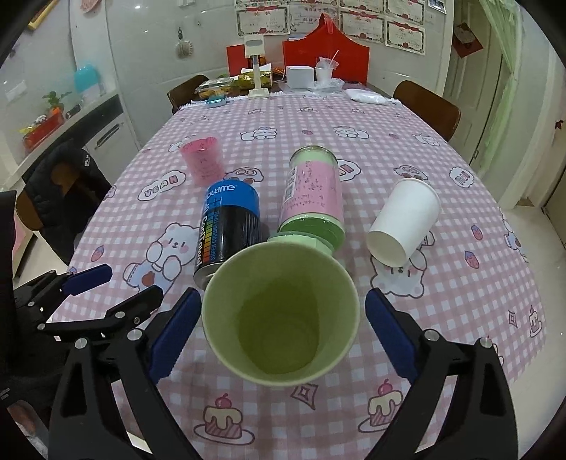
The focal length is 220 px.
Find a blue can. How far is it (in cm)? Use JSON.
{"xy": [230, 225], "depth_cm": 19.1}
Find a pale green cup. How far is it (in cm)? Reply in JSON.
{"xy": [282, 304], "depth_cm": 17.2}
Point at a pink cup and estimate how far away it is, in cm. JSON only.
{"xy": [201, 155], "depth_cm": 28.3}
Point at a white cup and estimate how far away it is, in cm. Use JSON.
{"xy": [409, 213], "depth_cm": 20.1}
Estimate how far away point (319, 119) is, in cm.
49.6
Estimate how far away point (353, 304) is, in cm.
10.1
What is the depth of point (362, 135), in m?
0.44
